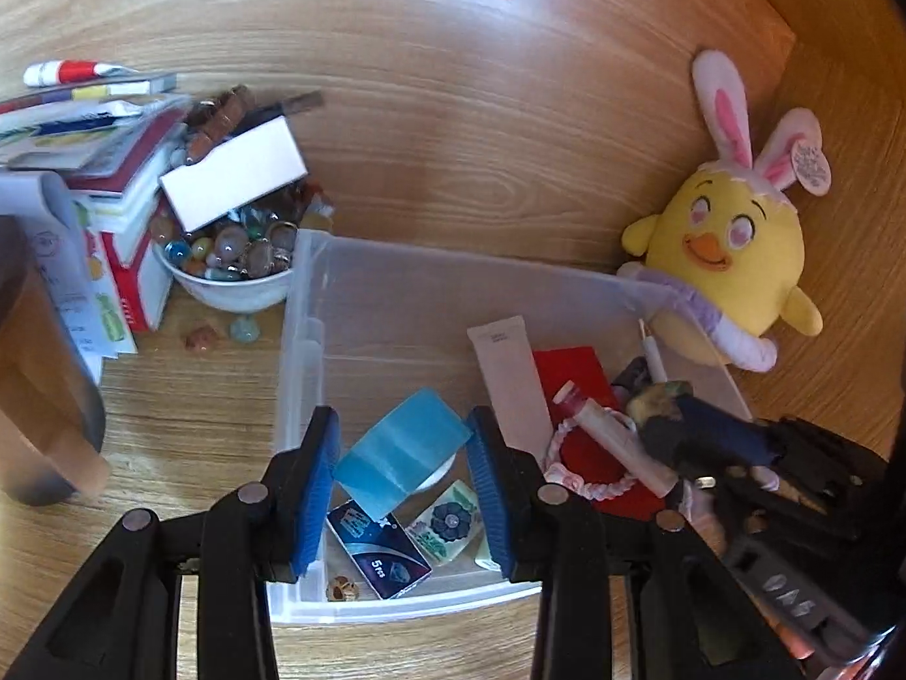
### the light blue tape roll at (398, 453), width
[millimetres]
Around 19mm across.

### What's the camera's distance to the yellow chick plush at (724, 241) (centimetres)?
Close to 23.6cm.

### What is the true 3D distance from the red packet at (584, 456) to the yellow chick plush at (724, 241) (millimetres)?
Somewhere around 212mm.

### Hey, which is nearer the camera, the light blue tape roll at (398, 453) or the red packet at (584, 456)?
Looks like the light blue tape roll.

